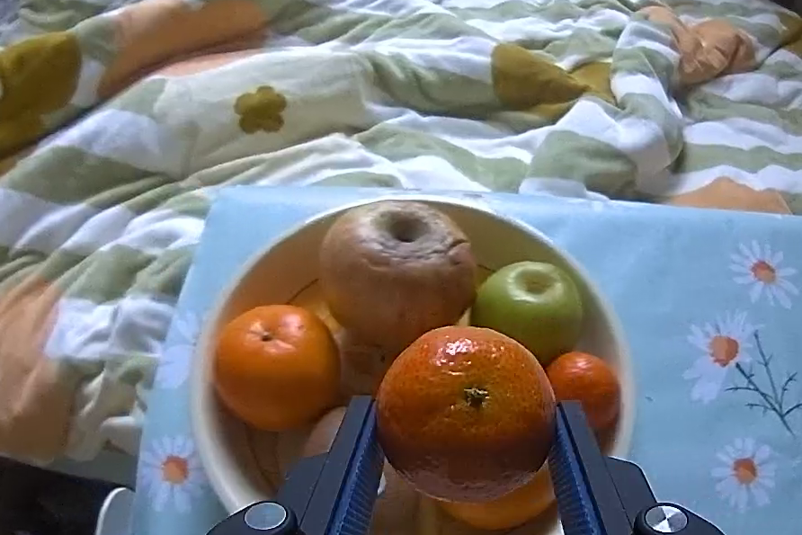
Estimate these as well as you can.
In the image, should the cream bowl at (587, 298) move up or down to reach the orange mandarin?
down
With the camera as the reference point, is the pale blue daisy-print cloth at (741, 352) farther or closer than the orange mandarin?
farther
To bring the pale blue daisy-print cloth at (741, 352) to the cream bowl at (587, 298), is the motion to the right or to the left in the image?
left
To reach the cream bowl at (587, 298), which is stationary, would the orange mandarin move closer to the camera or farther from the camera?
farther
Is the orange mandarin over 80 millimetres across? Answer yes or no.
no
